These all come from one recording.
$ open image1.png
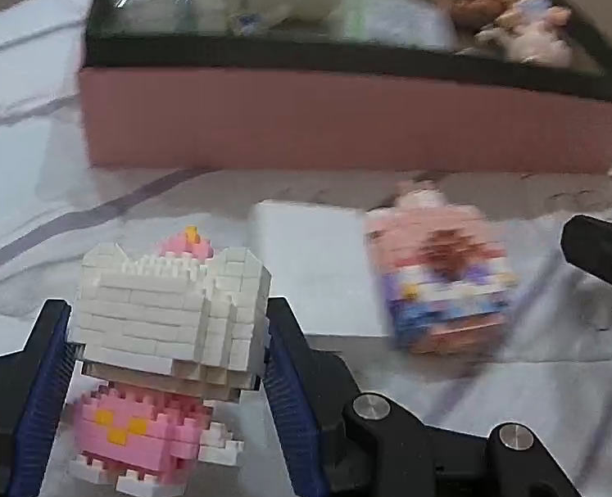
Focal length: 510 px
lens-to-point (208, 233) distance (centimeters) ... 16.9
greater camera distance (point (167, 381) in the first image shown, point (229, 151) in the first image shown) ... point (229, 151) in the first image shown
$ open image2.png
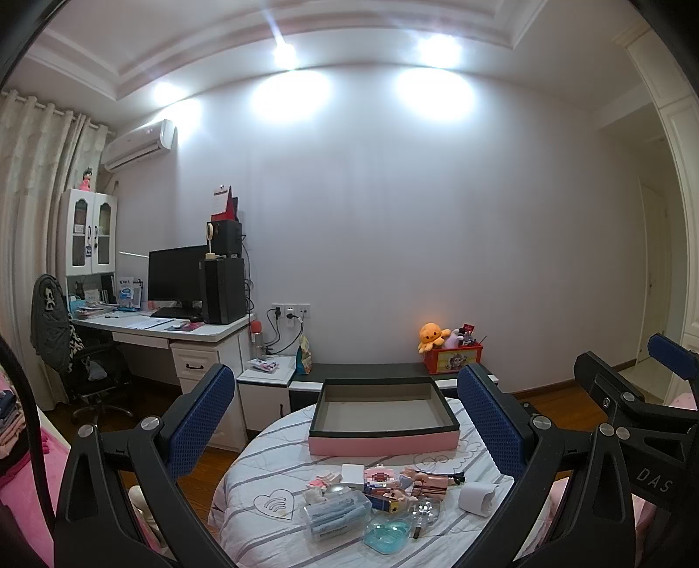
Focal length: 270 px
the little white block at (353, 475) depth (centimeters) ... 34.7
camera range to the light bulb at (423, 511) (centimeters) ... 26.9
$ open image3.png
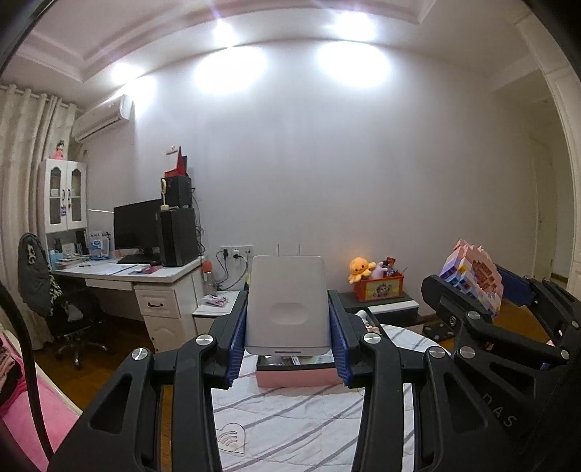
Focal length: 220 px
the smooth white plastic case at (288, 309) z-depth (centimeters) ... 9.7
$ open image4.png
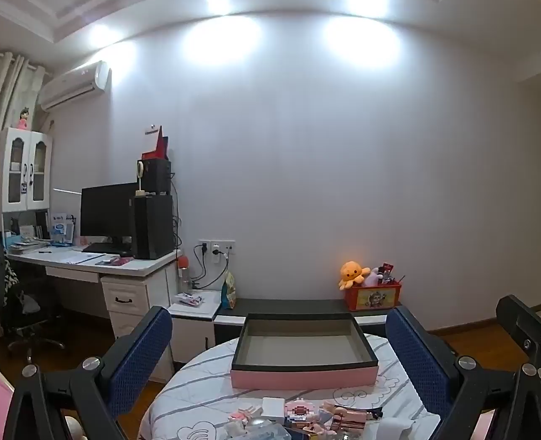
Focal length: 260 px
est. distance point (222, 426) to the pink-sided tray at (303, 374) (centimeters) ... 17.0
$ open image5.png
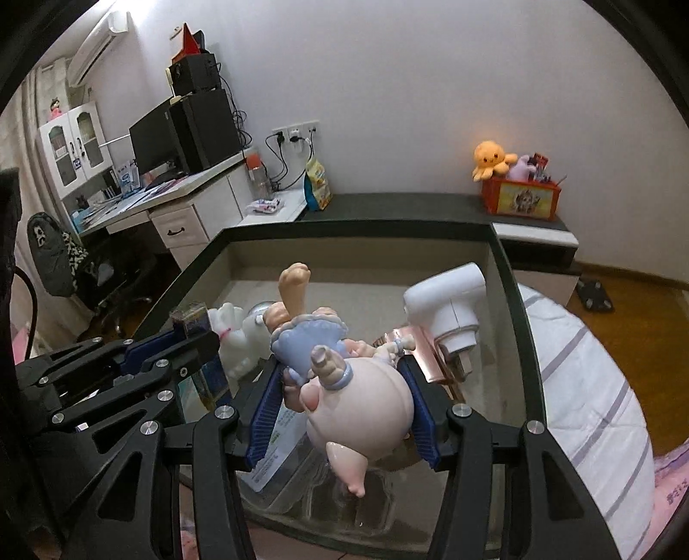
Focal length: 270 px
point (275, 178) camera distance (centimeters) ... 123.3
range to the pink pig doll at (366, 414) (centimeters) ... 7.4
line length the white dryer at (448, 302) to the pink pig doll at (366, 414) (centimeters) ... 10.2
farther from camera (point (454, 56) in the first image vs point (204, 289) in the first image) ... point (454, 56) in the first image
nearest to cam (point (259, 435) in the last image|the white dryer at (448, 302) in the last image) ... point (259, 435) in the last image
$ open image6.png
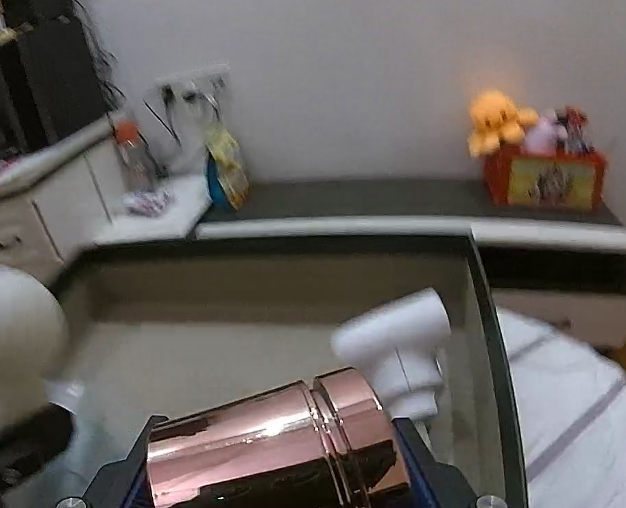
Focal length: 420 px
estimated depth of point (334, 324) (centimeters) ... 25.7
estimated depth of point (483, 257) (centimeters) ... 93.8
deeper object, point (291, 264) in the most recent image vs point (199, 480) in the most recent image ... point (291, 264) in the most recent image
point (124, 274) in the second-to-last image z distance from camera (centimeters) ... 131.1
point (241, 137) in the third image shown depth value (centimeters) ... 148.2
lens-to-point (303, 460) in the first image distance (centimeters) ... 8.0
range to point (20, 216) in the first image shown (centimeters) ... 15.3
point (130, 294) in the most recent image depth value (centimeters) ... 28.8
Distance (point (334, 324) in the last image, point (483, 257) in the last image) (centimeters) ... 78.4
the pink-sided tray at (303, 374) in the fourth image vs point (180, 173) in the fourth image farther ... point (180, 173) in the fourth image
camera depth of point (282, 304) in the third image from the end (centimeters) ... 155.7
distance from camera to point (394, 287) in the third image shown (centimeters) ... 135.8
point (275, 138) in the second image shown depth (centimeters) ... 157.2
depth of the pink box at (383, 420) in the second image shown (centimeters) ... 53.2
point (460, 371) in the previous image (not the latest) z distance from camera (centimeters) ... 15.6
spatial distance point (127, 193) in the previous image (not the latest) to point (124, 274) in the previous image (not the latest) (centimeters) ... 69.1
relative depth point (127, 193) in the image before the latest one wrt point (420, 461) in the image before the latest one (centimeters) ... 131.5
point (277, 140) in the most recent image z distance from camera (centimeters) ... 123.8
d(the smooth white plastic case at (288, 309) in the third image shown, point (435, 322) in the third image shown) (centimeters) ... 205.1
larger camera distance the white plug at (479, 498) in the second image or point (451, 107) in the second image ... point (451, 107) in the second image
